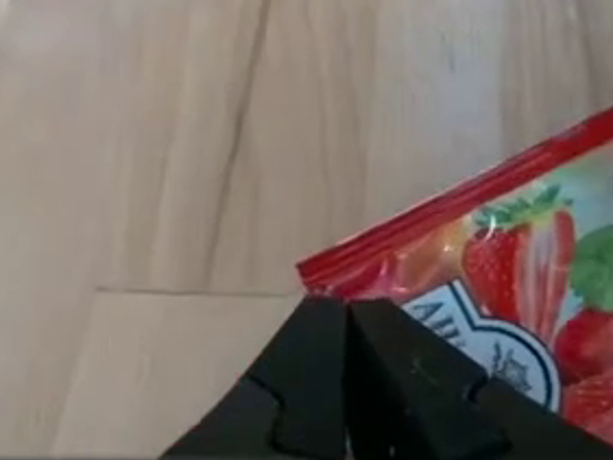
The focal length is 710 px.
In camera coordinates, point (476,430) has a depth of 0.065 m.
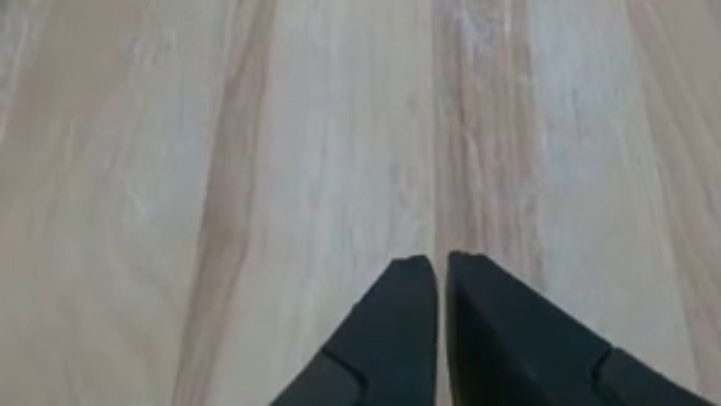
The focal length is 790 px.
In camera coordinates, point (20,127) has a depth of 0.174 m.
